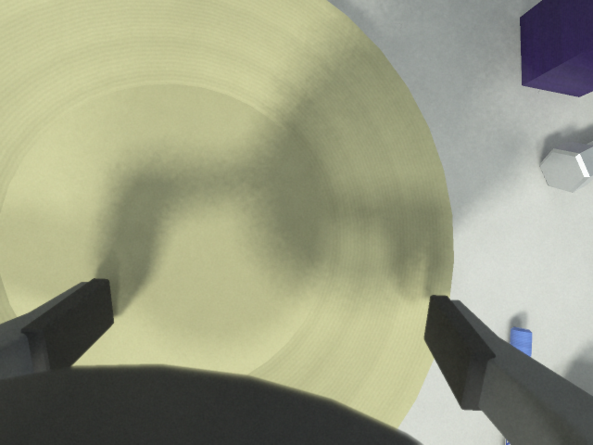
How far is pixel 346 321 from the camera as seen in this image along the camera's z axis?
0.12 meters

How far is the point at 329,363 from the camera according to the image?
0.12 metres

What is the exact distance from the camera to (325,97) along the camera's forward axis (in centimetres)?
12.8

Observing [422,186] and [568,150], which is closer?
[422,186]

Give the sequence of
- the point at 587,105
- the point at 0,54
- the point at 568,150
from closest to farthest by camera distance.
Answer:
the point at 0,54 < the point at 568,150 < the point at 587,105

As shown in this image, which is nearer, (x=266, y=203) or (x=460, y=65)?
(x=266, y=203)

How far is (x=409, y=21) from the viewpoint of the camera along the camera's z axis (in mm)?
155

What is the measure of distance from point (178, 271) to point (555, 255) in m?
0.17

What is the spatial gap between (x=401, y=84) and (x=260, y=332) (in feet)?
0.33

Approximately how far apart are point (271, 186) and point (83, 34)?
0.08m

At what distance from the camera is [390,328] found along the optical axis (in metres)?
0.12

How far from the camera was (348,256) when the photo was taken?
129mm

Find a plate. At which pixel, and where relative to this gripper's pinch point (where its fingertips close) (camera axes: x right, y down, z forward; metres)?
[224,190], offset (-0.017, -0.038, 0.018)

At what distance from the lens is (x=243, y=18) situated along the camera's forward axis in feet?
0.39

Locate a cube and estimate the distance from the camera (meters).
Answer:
(558, 46), 0.150 meters

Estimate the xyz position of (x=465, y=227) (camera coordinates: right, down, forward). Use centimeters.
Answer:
(7.3, 0.2, 15.1)

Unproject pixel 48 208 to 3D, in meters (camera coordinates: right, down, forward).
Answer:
(-0.078, -0.004, 0.110)

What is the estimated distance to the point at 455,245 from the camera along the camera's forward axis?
0.489 ft

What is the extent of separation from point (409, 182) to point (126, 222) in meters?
0.10
